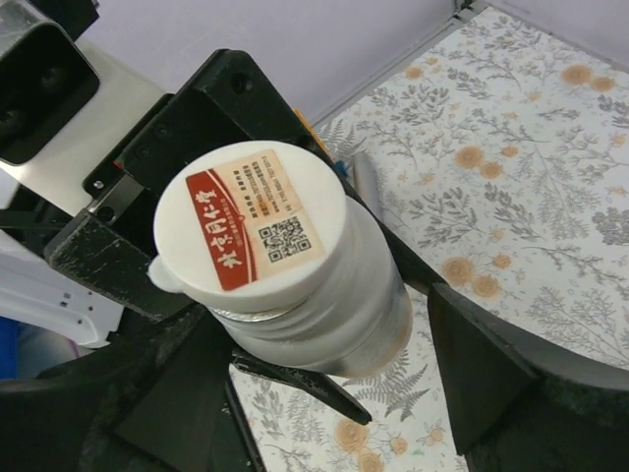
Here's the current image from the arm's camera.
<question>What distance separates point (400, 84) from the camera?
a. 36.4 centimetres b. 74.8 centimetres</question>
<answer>b</answer>
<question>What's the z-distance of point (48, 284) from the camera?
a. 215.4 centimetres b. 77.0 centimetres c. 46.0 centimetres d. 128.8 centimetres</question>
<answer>c</answer>
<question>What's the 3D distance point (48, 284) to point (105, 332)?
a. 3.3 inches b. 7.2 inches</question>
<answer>a</answer>
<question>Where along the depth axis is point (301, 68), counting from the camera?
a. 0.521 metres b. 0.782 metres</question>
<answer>b</answer>
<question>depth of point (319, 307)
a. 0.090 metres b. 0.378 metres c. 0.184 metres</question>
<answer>a</answer>
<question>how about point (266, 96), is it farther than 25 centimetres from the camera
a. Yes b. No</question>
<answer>b</answer>
